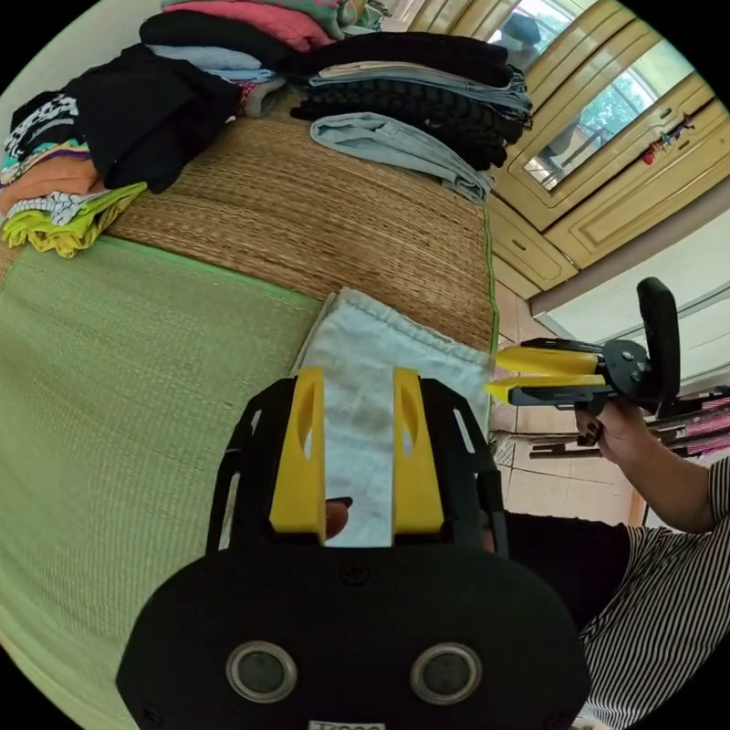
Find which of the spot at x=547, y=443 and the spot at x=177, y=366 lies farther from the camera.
The spot at x=547, y=443.
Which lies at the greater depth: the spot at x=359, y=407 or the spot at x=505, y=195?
The spot at x=505, y=195.
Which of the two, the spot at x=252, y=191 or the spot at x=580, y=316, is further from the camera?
The spot at x=580, y=316.
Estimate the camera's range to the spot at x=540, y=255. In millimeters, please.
1178 millimetres.
